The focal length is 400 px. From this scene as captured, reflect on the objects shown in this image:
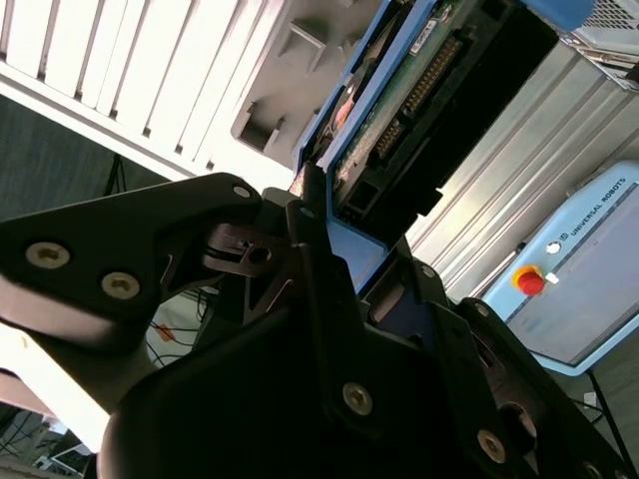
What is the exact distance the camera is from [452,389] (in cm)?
7.9

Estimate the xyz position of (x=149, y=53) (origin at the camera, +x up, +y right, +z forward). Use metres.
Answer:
(0.193, -0.177, 0.410)

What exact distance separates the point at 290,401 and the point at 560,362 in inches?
25.74

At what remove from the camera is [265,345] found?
74mm

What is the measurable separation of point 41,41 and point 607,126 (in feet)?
2.022

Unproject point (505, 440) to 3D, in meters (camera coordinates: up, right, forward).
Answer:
(-0.038, 0.035, 0.073)

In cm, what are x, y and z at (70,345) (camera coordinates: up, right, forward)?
(-1.8, -4.2, 6.6)

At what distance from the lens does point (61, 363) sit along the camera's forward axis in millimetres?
64

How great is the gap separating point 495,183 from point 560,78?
12.7cm

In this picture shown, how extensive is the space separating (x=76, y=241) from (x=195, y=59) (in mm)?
398

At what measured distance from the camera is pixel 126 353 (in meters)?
0.069

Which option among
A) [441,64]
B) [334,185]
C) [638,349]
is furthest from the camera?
[638,349]

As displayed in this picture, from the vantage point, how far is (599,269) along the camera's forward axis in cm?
49.9

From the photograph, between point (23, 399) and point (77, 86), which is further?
point (77, 86)

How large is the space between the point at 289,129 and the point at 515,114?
250mm

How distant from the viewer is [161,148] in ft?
1.523

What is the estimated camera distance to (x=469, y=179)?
0.472 m

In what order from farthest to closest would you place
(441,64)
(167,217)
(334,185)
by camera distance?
(334,185), (441,64), (167,217)

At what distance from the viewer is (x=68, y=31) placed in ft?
1.317

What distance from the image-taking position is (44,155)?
1.354 meters

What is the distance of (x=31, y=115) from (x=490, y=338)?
1.594 meters

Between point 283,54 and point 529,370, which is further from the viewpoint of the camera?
point 283,54
